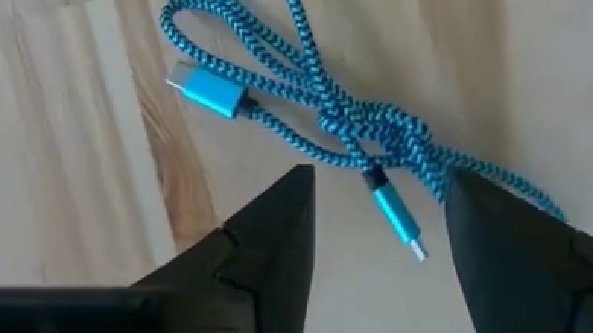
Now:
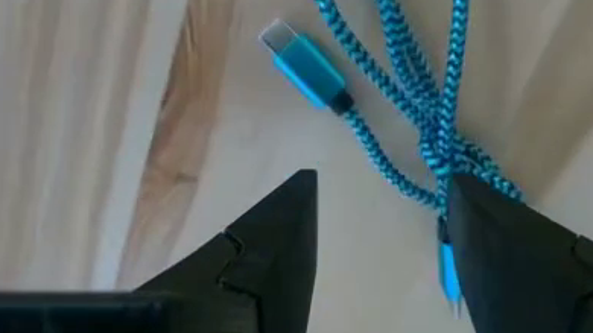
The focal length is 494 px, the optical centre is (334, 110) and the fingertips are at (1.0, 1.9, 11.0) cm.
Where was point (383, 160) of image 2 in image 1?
[302, 142]
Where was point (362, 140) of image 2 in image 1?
[276, 131]
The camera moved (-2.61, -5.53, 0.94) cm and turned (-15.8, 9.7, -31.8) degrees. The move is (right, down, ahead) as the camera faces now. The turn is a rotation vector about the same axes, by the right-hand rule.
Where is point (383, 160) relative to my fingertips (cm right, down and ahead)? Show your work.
In image 1: (302, 142)
Lens distortion: small
With the camera's turn undone = (302, 142) rotated by (15.8, -9.7, 31.8) degrees = (244, -37)
Parallax in y = -37 − 160 = -197 px
Pixels from centre = -37 − 110 = -147 px
Depth = (focal length × move down − pixels from centre × move ahead) ÷ parallax = (494 × (-5.53) − (-147) × 0.94) ÷ (-197) = (-2731.82 − (-138.18)) ÷ (-197) = -2593.64 ÷ (-197) = 13.2 cm
Right of the camera = (x − centre x) × depth ÷ focal length = (383 − 334) × 13.2 ÷ 494 = 1.3 cm
Down from the camera = (y − centre y) × depth ÷ focal length = (160 − 110) × 13.2 ÷ 494 = 1.3 cm
Offset = (right, down, depth) − fingertips = (1.3, 1.3, 13.2) − (1.0, 1.9, 11.0) = (0.3, -0.6, 2.2) cm
Between the fingers? no
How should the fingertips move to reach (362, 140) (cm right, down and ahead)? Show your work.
In image 1: (276, 131)
Lens distortion: small
With the camera's turn undone = (276, 131) rotated by (15.8, -9.7, 31.8) degrees = (225, -63)
Parallax in y = -63 − 140 = -203 px
Pixels from centre = -63 − 110 = -173 px
Depth = (focal length × move down − pixels from centre × move ahead) ÷ parallax = (494 × (-5.53) − (-173) × 0.94) ÷ (-203) = (-2731.82 − (-162.62)) ÷ (-203) = -2569.2 ÷ (-203) = 12.7 cm
Right of the camera = (x − centre x) × depth ÷ focal length = (362 − 334) × 12.7 ÷ 494 = 0.7 cm
Down from the camera = (y − centre y) × depth ÷ focal length = (140 − 110) × 12.7 ÷ 494 = 0.8 cm
Offset = (right, down, depth) − fingertips = (0.7, 0.8, 12.7) − (1.0, 1.9, 11.0) = (-0.3, -1.1, 1.7) cm
Between the fingers? no
